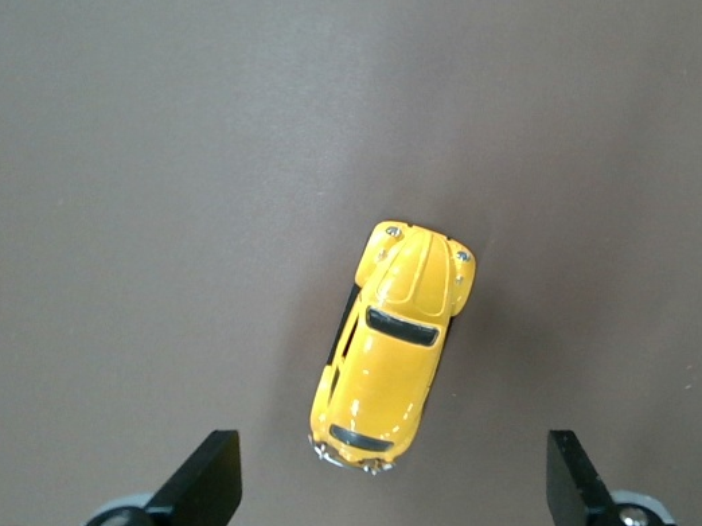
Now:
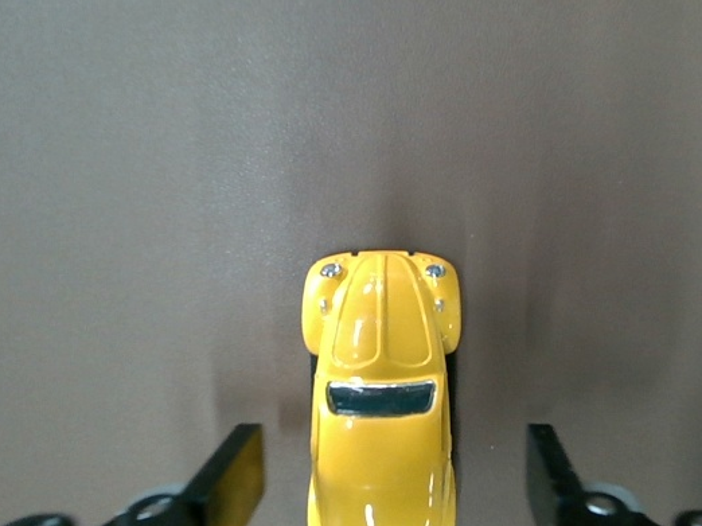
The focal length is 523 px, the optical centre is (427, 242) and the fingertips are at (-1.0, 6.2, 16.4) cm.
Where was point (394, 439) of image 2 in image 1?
[402, 356]
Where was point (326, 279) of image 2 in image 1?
[388, 236]
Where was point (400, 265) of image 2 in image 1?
[440, 244]
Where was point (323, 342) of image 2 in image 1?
[371, 279]
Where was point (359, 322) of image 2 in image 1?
[403, 273]
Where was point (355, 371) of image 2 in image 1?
[388, 305]
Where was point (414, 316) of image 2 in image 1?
[440, 281]
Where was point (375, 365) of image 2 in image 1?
[404, 305]
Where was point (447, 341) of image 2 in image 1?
[455, 306]
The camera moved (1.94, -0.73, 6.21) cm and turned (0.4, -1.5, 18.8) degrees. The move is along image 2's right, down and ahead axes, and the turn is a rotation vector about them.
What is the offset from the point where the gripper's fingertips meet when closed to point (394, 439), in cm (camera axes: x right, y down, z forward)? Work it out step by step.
In image 1: (402, 356)
Lens distortion: small
Corrected for the turn = (402, 356) rotated by (-0.4, 1.5, -18.8) degrees = (454, 360)
Disparity in y = 360 - 439 = -79 px
Pixels from centre = 360 - 242 = 118 px
Depth = (focal length × move down - pixels from centre × move ahead) / disparity = (523 × (-0.73) - 118 × 6.21) / (-79) = (-381.79 - 732.78) / (-79) = -1114.57 / (-79) = 14.1 cm
Right of the camera = (x - centre x) × depth / focal length = (394 - 427) × 14.1 / 523 = -0.9 cm
Down from the camera = (y - centre y) × depth / focal length = (439 - 242) × 14.1 / 523 = 5.3 cm
From the fingertips = (right, down, depth) - fingertips = (-0.9, 5.3, 14.1) - (-1.0, 6.2, 16.4) = (0.1, -0.9, -2.3) cm
Would closing now pinch that exact spot? maybe
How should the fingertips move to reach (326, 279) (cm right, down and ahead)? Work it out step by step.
In image 1: (388, 236)
Lens distortion: small
Corrected for the turn = (388, 236) rotated by (-0.4, 1.5, -18.8) degrees = (402, 250)
Disparity in x = 402 - 326 = 76 px
Pixels from centre = 402 - 427 = -25 px
Depth = (focal length × move right - pixels from centre × move ahead) / disparity = (523 × 1.94 - (-25) × 6.21) / 76 = (1014.62 - (-155.25)) / 76 = 1169.87 / 76 = 15.4 cm
Right of the camera = (x - centre x) × depth / focal length = (326 - 427) × 15.4 / 523 = -3.0 cm
Down from the camera = (y - centre y) × depth / focal length = (279 - 242) × 15.4 / 523 = 1.1 cm
From the fingertips = (right, down, depth) - fingertips = (-3.0, 1.1, 15.4) - (-1.0, 6.2, 16.4) = (-2.0, -5.1, -1.0) cm
Would closing now pinch that exact spot? no
